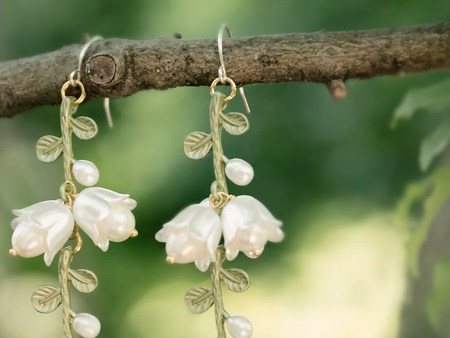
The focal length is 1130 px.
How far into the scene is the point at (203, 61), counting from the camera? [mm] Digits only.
198
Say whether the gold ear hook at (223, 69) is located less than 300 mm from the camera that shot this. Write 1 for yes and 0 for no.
1
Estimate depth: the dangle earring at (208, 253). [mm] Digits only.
189
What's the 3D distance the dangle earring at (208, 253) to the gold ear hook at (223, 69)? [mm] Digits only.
33
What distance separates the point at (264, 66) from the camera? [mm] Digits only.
198
